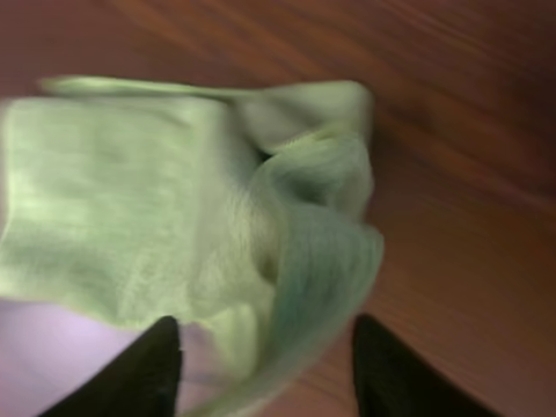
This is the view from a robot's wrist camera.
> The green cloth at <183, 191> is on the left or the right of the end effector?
left
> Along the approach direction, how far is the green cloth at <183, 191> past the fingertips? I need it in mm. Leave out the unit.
151
